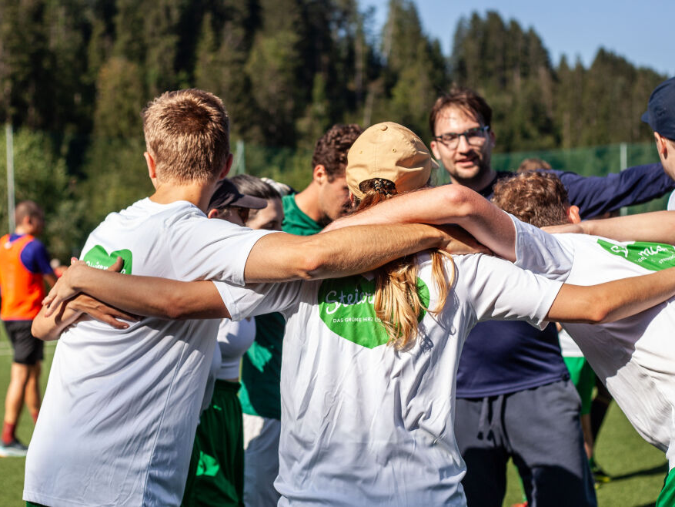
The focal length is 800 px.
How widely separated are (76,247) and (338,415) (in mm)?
31745

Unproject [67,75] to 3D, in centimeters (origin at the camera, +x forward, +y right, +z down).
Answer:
(7028, -2342, -1546)

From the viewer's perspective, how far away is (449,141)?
3958 millimetres

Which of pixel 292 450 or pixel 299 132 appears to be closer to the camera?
pixel 292 450

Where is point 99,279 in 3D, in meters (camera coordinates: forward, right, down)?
(2.28, -0.67, 0.07)

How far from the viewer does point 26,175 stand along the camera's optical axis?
36.0 m

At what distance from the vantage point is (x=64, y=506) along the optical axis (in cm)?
236

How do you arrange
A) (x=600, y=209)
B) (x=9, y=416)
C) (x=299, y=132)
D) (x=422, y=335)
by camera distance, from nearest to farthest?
(x=422, y=335) → (x=600, y=209) → (x=9, y=416) → (x=299, y=132)

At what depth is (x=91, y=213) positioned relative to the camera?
36844 mm

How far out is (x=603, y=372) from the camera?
8.30 feet

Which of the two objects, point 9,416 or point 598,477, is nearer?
point 598,477

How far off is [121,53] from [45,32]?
9417 millimetres

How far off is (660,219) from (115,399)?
1.71 metres

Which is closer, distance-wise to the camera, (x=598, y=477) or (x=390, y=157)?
(x=390, y=157)

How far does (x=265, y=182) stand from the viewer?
13.8 feet

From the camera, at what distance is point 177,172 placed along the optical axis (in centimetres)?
244

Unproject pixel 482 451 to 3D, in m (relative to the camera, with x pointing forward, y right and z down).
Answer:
(3.36, 0.61, 0.83)

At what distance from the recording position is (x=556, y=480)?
128 inches

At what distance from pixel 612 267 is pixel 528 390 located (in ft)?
3.88

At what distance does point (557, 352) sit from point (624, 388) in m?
1.06

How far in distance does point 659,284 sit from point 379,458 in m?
0.92

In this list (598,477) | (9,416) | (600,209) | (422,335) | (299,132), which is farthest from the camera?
(299,132)

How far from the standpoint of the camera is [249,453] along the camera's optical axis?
4.01 m
